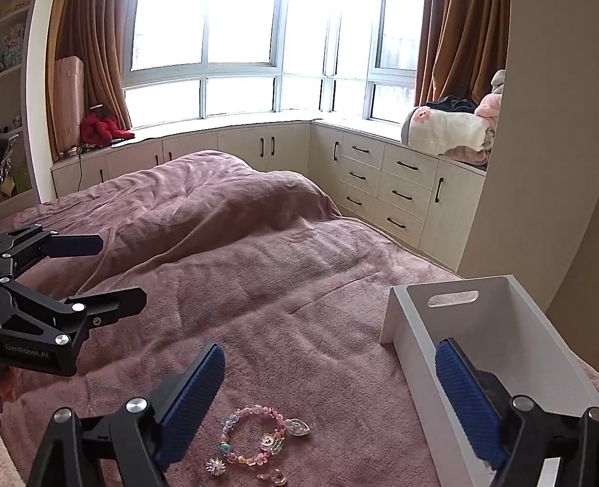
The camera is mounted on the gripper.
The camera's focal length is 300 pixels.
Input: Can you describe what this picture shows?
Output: Dark gripper jaws are open over a bed with a dusty pink cover, where a colourful beaded bracelet lies near a white box, with cabinets and bright windows with brown curtains behind.
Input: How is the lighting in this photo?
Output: Daylight, with overexposed windows
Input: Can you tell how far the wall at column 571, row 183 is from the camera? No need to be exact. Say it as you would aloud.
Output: fifty-four centimetres
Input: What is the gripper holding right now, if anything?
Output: Nothing, its jaws are open
